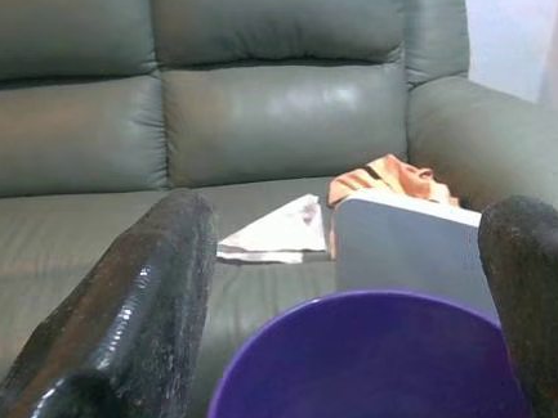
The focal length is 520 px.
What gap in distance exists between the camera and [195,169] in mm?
1029

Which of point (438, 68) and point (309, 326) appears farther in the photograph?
point (438, 68)

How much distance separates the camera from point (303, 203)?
920 mm

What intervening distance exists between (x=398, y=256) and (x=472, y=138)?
1.402 feet

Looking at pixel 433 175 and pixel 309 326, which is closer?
pixel 309 326

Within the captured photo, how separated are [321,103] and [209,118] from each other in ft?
0.732

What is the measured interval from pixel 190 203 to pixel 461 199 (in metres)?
0.852

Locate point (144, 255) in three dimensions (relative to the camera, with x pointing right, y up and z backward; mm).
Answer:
(-18, -6, -73)

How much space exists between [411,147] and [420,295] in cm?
61.1

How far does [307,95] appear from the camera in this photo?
1031mm

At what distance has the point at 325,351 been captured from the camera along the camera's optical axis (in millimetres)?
503

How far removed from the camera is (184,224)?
0.084 m

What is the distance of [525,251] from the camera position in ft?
0.260

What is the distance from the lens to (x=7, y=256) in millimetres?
843

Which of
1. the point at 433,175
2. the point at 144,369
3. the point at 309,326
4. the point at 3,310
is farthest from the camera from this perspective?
the point at 433,175

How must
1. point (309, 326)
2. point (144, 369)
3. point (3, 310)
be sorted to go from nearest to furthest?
point (144, 369)
point (309, 326)
point (3, 310)

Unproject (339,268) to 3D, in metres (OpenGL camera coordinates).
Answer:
(0.072, -0.069, -0.615)

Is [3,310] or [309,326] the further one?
[3,310]

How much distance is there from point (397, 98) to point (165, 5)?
1.626ft

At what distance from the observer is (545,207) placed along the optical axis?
0.089 meters

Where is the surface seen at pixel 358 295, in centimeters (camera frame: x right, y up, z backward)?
(7.6, -8.1, -49.1)

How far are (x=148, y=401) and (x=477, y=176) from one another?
2.820 ft

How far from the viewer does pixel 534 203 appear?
90mm
